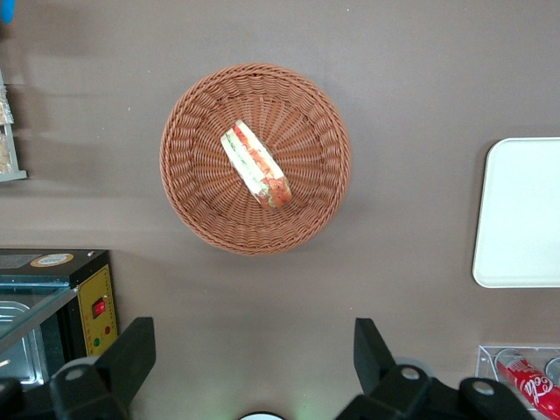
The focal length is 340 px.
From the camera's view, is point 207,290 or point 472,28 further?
point 207,290

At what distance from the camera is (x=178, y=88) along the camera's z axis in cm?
54.8

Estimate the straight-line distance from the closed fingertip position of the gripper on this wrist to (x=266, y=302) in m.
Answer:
0.487

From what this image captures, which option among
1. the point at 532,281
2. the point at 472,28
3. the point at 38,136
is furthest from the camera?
the point at 532,281

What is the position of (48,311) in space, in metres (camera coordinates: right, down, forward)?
(-0.313, 0.129, 0.451)

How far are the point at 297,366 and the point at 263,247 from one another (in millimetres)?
278

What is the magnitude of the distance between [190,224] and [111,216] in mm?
170

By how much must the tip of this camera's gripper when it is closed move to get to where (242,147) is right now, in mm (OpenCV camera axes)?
(-46, -151, 337)

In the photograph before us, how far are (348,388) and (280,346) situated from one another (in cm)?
16.7

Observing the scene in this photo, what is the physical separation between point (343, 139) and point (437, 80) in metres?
0.187

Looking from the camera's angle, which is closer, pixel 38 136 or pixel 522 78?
pixel 522 78

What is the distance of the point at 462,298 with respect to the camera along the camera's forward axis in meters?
0.626

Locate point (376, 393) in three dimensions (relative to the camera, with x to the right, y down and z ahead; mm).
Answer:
(26, 50, 94)

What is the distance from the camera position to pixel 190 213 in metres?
0.547

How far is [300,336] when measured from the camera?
0.652 metres

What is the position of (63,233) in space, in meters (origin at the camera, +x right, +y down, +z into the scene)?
(-0.398, 0.034, 0.612)

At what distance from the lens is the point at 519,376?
0.587m

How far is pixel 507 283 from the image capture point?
61.0 cm

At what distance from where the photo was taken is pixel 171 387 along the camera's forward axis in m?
0.688

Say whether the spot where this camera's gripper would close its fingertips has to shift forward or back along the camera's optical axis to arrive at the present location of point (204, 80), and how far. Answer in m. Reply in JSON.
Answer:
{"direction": "forward", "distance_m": 0.327}

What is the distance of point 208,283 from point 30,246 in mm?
334

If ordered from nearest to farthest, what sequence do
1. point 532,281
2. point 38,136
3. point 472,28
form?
point 472,28 → point 38,136 → point 532,281

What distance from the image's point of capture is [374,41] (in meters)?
0.525

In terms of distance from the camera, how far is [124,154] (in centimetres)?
57.6

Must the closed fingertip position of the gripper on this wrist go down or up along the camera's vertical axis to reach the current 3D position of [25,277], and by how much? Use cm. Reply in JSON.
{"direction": "down", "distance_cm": 4.2}

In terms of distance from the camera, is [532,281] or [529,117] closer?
[529,117]

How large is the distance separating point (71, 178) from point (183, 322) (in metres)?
0.330
